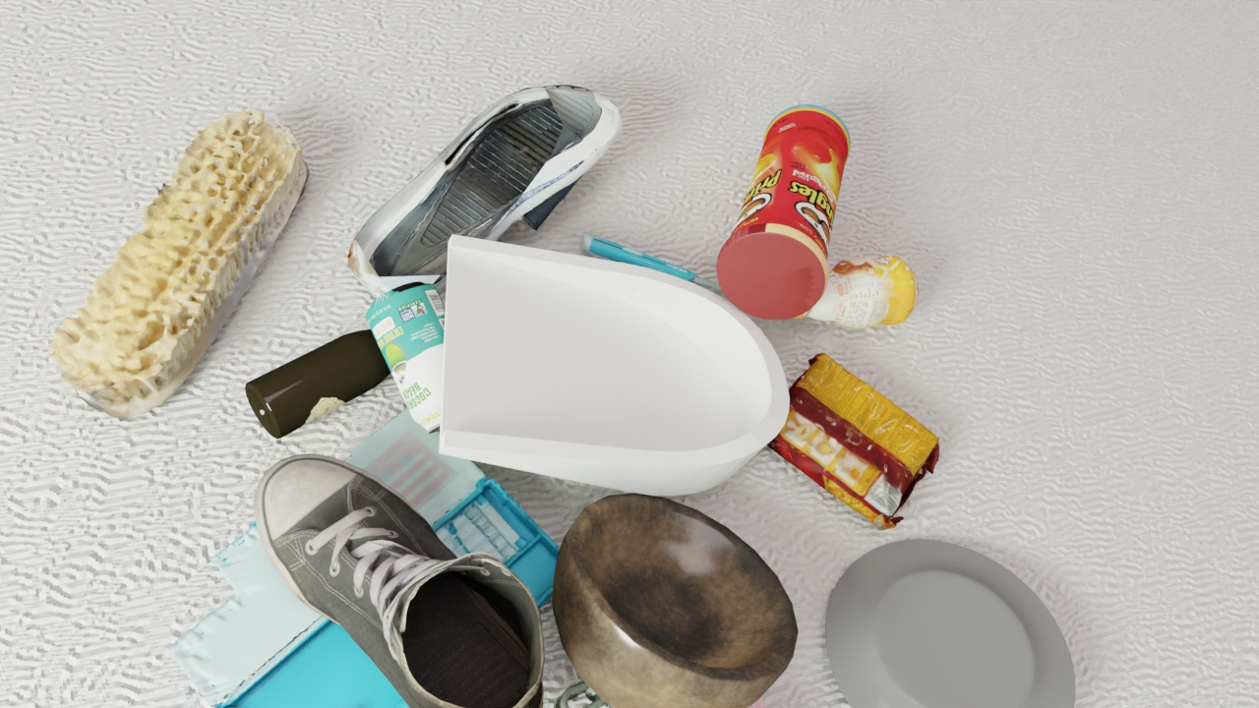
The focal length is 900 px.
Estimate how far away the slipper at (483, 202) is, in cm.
76.1
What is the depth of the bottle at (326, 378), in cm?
68.2
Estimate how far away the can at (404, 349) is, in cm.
64.9
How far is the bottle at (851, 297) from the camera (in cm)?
78.1
